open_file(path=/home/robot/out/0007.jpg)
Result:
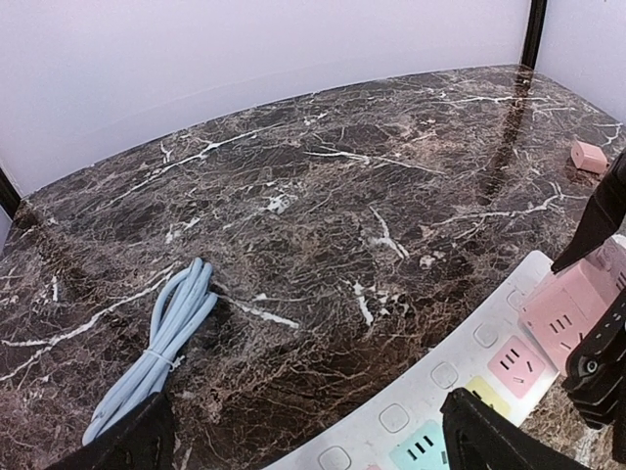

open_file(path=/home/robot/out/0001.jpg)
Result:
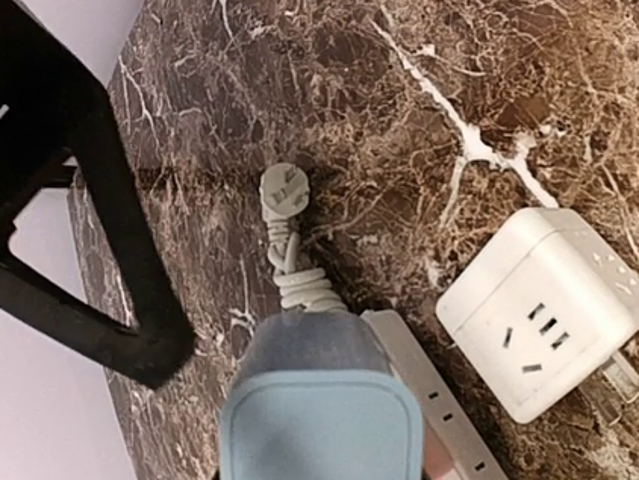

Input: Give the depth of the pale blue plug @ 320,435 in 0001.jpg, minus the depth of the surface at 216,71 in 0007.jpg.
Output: -411 mm.
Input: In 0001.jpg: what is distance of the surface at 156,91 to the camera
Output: 498 mm.
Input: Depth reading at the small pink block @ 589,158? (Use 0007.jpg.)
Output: 328 mm.
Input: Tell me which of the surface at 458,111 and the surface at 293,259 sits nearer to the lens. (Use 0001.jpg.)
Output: The surface at 458,111.
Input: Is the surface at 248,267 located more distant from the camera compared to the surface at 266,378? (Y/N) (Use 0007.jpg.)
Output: Y.
